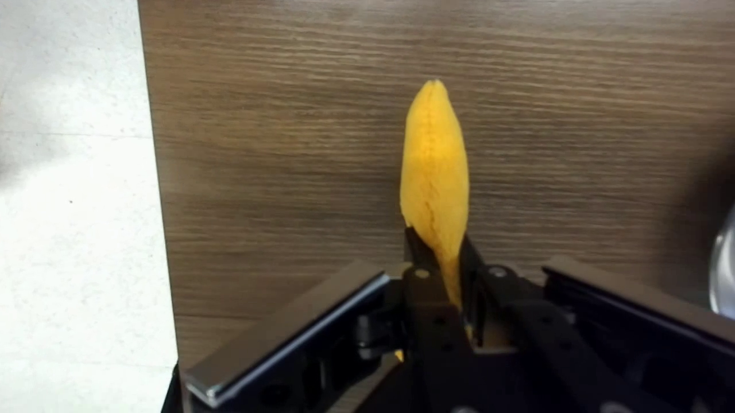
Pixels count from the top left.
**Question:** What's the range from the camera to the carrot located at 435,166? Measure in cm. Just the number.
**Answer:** 15.4

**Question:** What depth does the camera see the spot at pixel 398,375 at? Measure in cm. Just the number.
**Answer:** 9.4

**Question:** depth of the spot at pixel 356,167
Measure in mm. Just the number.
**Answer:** 207

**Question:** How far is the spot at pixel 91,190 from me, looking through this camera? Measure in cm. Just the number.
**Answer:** 99.6

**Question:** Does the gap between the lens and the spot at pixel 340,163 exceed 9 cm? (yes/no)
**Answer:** yes

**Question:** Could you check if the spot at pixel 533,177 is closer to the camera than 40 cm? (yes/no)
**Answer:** yes

